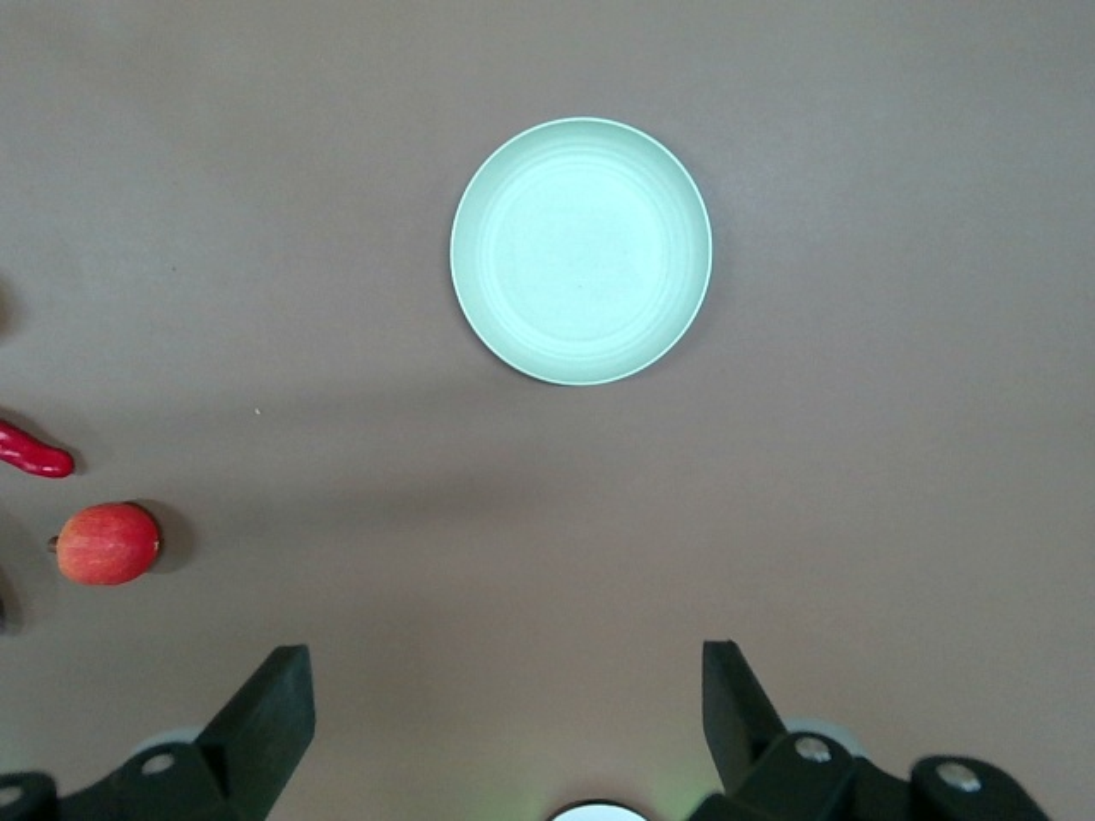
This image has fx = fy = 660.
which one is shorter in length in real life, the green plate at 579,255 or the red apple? the red apple
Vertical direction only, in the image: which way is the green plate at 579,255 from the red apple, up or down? up
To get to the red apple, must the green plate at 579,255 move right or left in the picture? left
